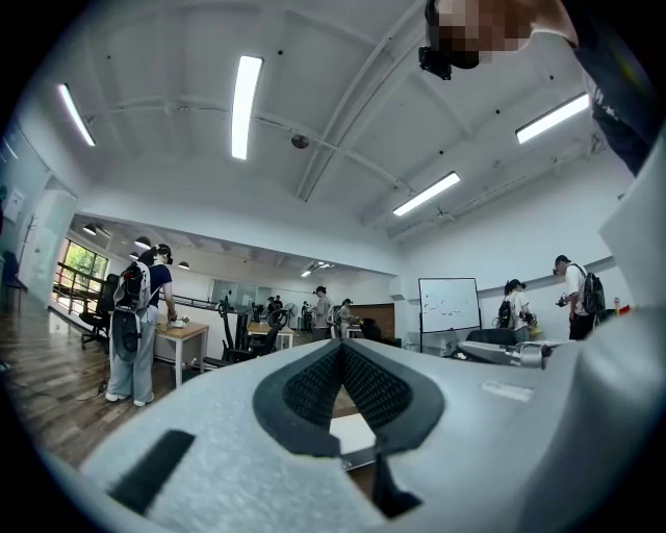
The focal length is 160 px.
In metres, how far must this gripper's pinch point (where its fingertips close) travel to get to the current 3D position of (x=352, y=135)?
2.409

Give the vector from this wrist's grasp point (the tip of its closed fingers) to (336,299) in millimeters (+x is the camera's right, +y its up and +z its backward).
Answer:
(45, -1171, -5399)

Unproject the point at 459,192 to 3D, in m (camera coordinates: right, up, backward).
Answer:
(2.352, 1.385, -2.358)

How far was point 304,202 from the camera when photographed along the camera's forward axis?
3.066 meters

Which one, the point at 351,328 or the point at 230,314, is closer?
the point at 230,314

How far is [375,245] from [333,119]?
2.733 meters

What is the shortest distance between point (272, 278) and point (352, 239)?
120.78 inches

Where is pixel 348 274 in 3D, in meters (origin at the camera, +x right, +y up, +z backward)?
(0.479, -0.345, -5.783)

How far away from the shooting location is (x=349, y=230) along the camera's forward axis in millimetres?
3441

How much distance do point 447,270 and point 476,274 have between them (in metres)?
0.585

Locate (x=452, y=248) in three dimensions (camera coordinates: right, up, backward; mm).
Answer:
(2424, 348, -2809)

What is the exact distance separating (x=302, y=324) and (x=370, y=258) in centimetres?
345.0

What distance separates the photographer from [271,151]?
2.117 metres

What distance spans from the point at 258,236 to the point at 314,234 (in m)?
1.052

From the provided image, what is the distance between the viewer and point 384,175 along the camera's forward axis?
6.425 ft

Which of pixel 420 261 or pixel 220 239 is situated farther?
pixel 420 261

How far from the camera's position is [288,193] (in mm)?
2948

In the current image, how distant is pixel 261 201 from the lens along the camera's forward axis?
2655 mm

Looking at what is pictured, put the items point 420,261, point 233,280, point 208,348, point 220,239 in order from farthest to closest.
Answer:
1. point 233,280
2. point 420,261
3. point 220,239
4. point 208,348

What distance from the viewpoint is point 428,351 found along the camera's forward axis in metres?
2.325

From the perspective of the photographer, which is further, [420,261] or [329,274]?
[329,274]

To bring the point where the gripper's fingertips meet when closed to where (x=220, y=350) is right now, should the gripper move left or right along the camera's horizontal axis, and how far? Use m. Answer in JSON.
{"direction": "left", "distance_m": 1.654}

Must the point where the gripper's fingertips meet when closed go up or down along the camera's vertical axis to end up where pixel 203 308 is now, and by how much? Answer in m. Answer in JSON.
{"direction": "down", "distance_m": 0.571}

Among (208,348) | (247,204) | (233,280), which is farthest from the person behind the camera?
(233,280)

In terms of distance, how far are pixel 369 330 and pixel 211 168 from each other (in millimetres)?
4232

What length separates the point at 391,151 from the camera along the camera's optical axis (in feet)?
6.516

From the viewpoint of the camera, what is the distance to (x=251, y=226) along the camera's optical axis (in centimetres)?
249.4
